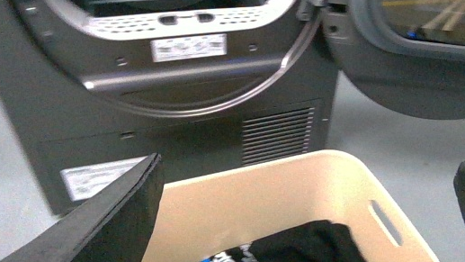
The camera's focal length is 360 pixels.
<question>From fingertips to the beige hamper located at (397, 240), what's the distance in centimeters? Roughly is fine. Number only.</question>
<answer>43</answer>
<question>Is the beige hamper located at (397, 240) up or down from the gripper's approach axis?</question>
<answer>down</answer>
